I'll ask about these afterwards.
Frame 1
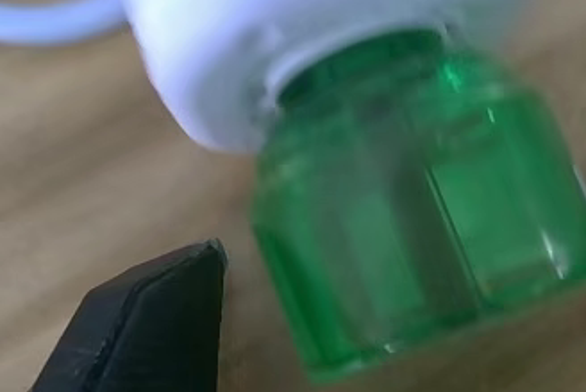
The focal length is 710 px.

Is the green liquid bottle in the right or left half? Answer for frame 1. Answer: Right
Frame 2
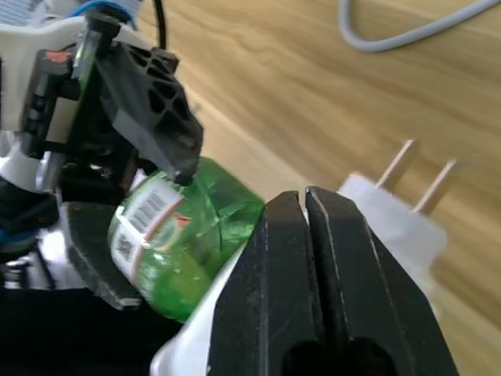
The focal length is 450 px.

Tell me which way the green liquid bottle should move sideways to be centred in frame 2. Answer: Right
